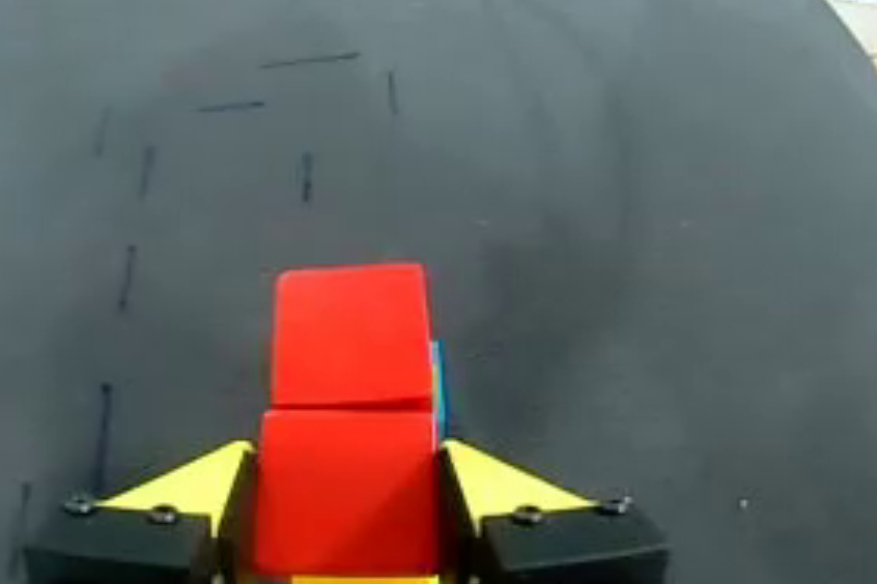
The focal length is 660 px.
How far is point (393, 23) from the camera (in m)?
0.391
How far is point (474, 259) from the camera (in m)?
0.276
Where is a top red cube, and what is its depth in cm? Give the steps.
Position in the image: (352, 327)
Edges: (275, 337), (427, 337)
Span in pixels = 427 − 275 = 152 px
Physical span ≈ 3.0 cm
Distance from the camera = focal length × physical span / span in pixels = 660 × 3.0 / 152 = 13.0 cm
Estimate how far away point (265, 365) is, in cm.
25.4
